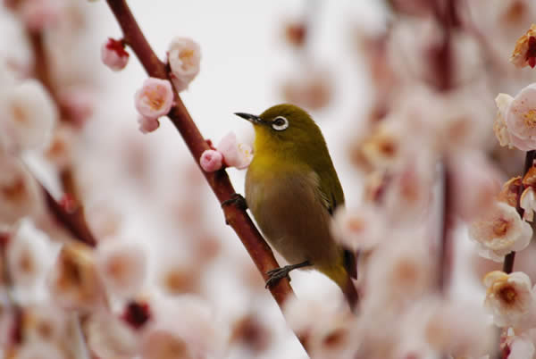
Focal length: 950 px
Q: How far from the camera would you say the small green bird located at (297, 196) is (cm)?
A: About 41 centimeters.
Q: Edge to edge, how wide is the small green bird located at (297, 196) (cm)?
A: roughly 4 centimeters
